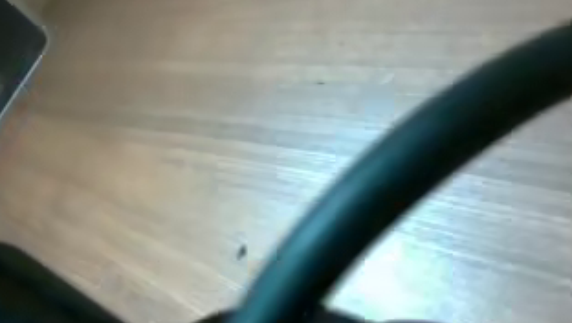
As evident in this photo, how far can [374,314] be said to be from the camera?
1.100 ft

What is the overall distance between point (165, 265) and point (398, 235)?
191 millimetres

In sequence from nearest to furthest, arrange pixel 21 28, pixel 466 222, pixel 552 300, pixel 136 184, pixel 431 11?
pixel 21 28 < pixel 552 300 < pixel 466 222 < pixel 431 11 < pixel 136 184

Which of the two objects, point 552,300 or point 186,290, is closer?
point 552,300

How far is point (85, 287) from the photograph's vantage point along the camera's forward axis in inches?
19.51

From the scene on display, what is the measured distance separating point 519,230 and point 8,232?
0.505m

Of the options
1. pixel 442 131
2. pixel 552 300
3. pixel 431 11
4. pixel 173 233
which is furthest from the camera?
pixel 173 233

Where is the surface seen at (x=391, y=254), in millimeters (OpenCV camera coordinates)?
(61, 54, 345)

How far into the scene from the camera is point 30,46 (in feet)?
0.462

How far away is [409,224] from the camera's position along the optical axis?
1.132ft

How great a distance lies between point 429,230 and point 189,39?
1.037 feet

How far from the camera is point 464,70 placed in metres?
0.367

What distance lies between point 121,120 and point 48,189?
4.33 inches

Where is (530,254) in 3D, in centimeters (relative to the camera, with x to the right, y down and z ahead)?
(12.3, 4.7, 30.0)

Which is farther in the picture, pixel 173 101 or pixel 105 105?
pixel 105 105

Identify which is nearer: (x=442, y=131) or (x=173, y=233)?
(x=442, y=131)

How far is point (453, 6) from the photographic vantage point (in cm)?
39.3

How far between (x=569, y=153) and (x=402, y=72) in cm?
12.2

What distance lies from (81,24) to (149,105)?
0.220m

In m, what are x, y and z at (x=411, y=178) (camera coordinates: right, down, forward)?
(0.012, 0.002, 0.057)

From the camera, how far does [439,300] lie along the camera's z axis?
317 mm

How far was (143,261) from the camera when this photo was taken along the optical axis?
46.5 cm

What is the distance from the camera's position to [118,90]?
59.0 centimetres
